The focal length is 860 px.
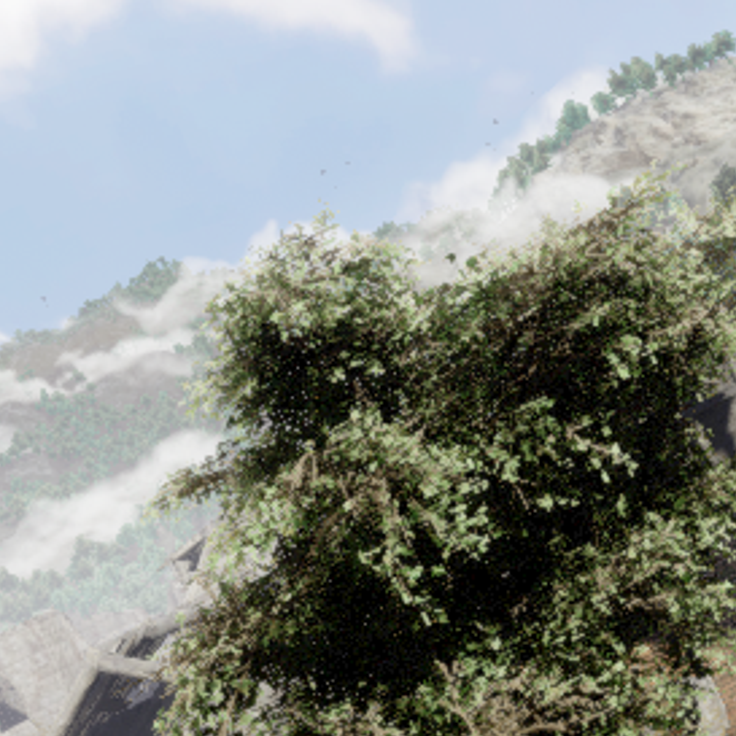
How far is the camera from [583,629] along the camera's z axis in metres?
6.41

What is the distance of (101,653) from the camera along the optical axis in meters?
23.0

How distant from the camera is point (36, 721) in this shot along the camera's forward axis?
44559 mm

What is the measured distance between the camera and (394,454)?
19.0ft

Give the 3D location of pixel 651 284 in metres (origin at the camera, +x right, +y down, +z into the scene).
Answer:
(2.28, -0.66, 6.56)

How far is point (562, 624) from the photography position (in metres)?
6.38

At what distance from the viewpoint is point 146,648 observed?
25584mm

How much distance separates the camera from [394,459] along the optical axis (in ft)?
17.7

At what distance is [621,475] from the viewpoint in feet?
25.4

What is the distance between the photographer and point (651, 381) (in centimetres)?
676
